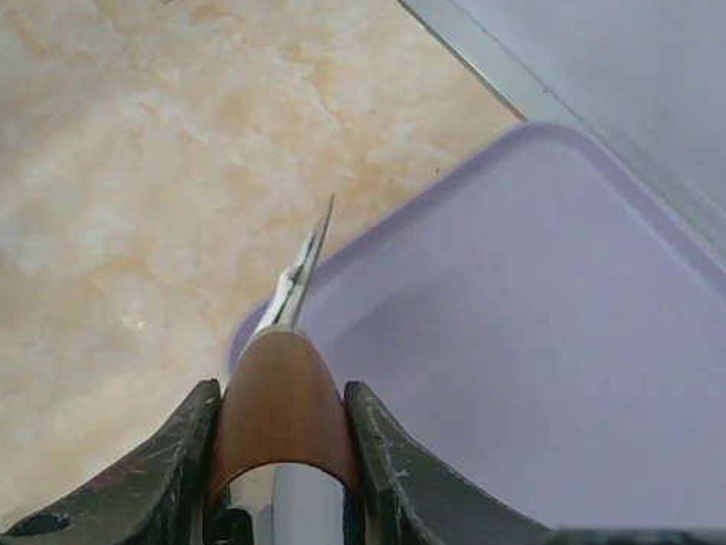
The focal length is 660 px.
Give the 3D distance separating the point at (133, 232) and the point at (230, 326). 0.078 m
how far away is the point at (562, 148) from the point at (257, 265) 0.168 m
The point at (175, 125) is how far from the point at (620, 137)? 0.242 m
